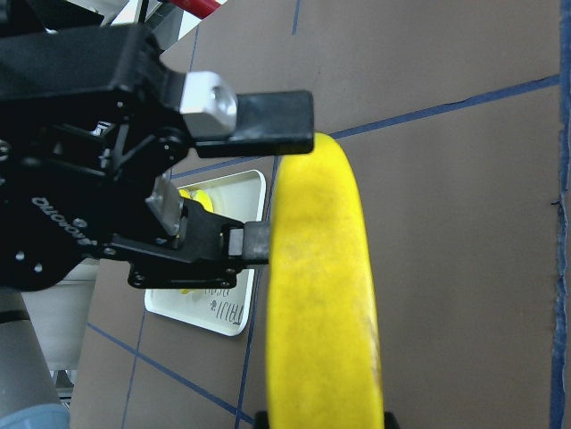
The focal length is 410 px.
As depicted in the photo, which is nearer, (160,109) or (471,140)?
(160,109)

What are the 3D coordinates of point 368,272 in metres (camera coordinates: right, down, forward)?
(0.027, 0.020, 0.138)

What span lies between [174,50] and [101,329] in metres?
0.78

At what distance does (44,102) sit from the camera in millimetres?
127

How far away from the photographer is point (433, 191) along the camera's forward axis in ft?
1.42

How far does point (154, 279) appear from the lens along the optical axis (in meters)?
0.25

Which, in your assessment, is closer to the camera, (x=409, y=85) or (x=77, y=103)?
(x=77, y=103)

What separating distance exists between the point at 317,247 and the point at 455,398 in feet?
1.02

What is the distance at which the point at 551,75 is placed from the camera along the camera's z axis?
0.36m

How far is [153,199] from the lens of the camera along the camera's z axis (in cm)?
17.3

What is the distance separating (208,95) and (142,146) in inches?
1.16

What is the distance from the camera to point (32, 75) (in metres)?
0.13

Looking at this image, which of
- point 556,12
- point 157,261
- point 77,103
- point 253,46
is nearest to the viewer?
point 77,103

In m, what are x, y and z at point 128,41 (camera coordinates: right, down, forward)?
(-0.050, -0.054, 0.130)

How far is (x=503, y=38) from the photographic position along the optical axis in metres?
0.41

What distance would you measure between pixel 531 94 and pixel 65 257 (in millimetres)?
396

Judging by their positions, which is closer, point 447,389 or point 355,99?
point 447,389

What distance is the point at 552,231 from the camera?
0.34m

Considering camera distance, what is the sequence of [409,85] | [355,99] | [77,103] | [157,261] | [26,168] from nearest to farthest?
[77,103] → [26,168] → [157,261] → [409,85] → [355,99]

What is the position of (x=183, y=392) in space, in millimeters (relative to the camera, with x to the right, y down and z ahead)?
(-180, 312, 718)

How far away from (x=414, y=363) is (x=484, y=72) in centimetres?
29.9

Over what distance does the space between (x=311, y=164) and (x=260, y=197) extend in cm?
49.7

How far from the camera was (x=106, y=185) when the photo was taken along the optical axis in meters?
0.16
